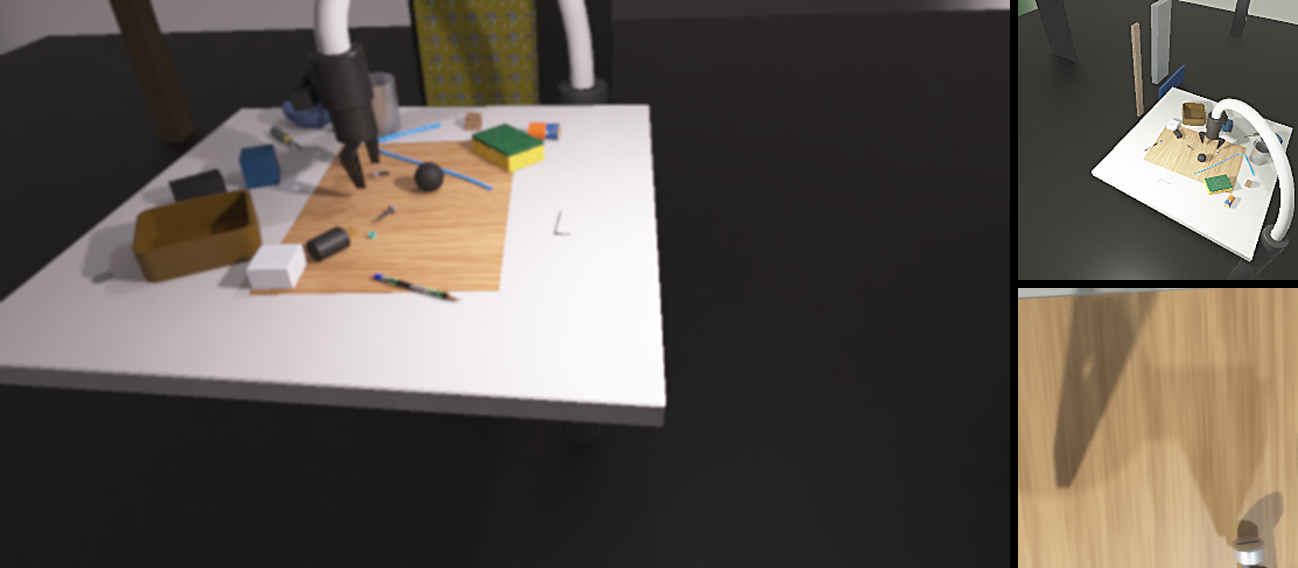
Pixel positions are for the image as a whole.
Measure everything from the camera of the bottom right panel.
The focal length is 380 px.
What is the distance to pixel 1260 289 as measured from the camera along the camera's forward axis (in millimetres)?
124

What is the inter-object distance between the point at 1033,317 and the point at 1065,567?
86 millimetres

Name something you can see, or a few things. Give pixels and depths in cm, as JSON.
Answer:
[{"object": "bolt", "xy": [1248, 555], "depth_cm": 12.4}]

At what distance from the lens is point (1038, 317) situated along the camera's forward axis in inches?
4.83

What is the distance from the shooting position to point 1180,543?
13.5 cm

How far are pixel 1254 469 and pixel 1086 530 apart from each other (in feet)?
0.203

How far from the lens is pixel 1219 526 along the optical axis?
0.441ft

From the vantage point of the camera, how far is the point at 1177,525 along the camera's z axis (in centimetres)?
13.4

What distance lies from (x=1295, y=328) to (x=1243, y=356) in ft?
0.061

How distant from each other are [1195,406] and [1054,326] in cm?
5.2

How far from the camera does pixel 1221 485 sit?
0.132m

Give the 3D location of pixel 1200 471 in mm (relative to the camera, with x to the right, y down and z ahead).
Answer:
(14, 15, 131)

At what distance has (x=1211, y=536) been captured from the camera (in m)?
0.135

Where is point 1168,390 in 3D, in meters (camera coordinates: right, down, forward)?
(0.003, -0.012, 0.127)

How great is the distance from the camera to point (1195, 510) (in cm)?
13.3
